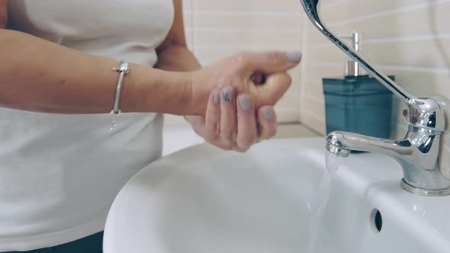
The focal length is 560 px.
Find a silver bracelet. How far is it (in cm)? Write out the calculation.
Location: (122, 74)
Edge pixels: (111, 130), (123, 61)
Size in pixels = √((123 - 111)² + (130 - 61)²) = 70 px
Physical size ≈ 7.8 cm
Distance = focal length × physical size / size in pixels = 560 × 7.8 / 70 = 62.4 cm
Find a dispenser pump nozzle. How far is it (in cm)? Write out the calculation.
Location: (351, 62)
Edge pixels: (352, 75), (355, 31)
Size in pixels = √((355 - 352)² + (75 - 31)²) = 44 px
Physical size ≈ 6.2 cm
Distance = focal length × physical size / size in pixels = 560 × 6.2 / 44 = 78.9 cm
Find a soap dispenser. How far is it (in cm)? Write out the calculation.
Location: (357, 100)
Edge pixels: (341, 36), (368, 135)
Size in pixels = √((368 - 341)² + (135 - 36)²) = 103 px
Physical size ≈ 14.2 cm
Distance = focal length × physical size / size in pixels = 560 × 14.2 / 103 = 77.2 cm
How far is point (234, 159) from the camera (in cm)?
83.5
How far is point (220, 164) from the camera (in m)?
0.824
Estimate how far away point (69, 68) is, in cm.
59.9
